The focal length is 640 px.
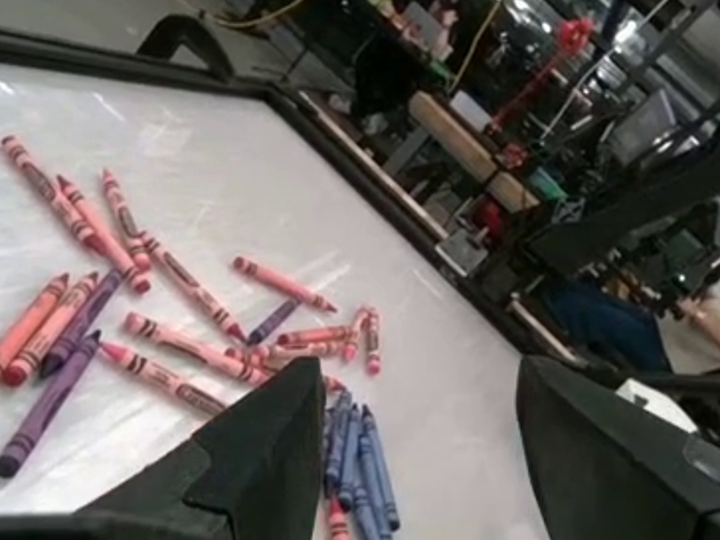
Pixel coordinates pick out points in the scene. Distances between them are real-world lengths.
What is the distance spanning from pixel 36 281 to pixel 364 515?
7.56 inches

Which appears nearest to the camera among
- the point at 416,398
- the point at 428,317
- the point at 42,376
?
the point at 42,376

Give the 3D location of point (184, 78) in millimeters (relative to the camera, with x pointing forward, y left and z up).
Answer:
(623, 170, 187)

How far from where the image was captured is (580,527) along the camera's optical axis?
0.270ft

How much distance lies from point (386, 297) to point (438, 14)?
100.22 inches

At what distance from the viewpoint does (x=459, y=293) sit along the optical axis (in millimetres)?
749

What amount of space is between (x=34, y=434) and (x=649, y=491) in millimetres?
223

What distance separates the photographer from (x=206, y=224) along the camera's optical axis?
0.46m

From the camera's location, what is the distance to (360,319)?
19.27 inches

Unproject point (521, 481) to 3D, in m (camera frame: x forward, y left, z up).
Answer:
(0.496, -0.126, -0.165)

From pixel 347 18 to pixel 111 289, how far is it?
3009 millimetres

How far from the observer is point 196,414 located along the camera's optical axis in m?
0.31

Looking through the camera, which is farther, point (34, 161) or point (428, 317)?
point (428, 317)

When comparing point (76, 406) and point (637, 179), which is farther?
point (637, 179)

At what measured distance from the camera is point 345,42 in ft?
10.13

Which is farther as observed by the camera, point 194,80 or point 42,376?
point 194,80

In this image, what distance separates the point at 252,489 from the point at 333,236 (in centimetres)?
56.4

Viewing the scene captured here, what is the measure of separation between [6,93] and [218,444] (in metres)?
0.41

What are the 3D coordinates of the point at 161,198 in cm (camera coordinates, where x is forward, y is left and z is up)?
(44.4, 13.8, 5.0)

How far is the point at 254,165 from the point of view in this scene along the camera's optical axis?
2.061ft

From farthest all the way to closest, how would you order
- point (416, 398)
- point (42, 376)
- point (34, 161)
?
point (416, 398) → point (34, 161) → point (42, 376)

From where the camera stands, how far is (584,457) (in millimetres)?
80

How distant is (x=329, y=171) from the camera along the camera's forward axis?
0.79 m
